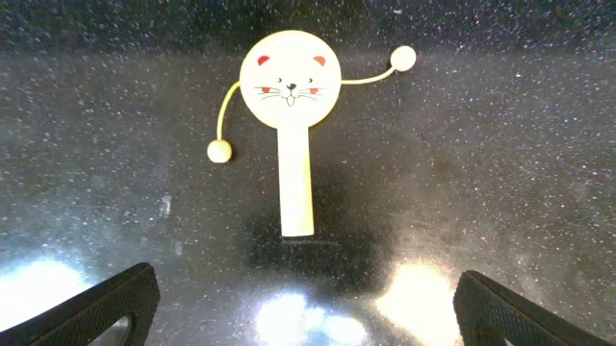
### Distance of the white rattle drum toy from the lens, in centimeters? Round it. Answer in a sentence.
Relative to the camera, the white rattle drum toy sits at a depth of 15 centimetres.

